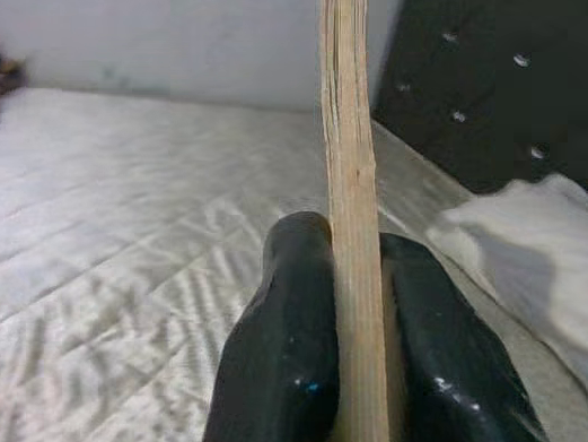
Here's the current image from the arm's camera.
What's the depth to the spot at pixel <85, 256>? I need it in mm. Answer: 708 mm
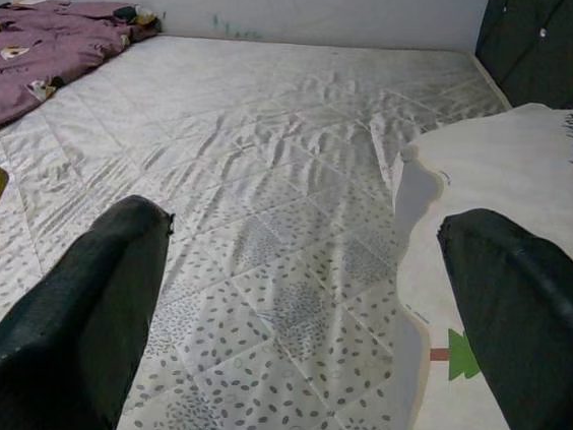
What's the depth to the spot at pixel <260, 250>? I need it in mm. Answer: 587 mm
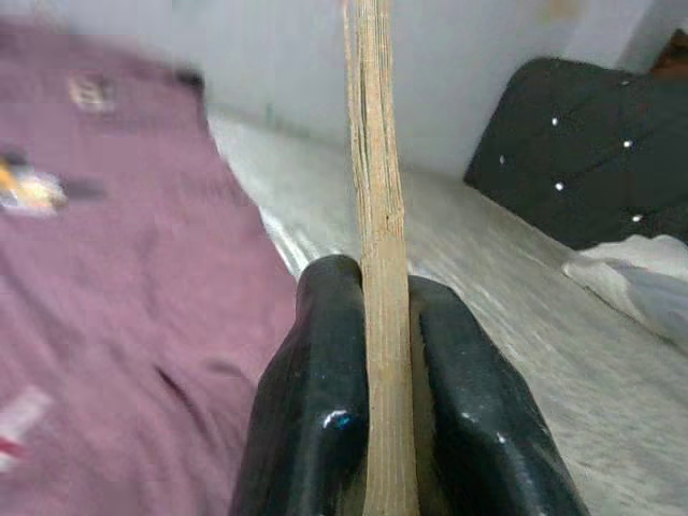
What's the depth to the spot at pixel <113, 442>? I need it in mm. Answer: 254 mm
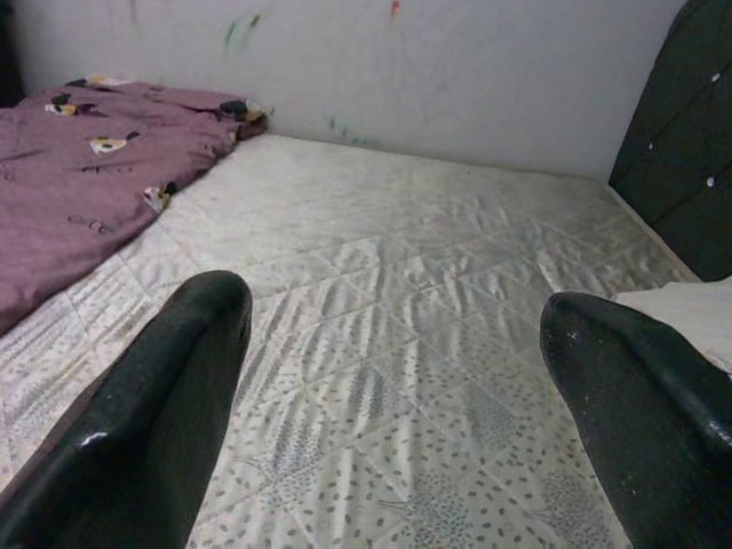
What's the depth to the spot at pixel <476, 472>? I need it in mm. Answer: 511 mm
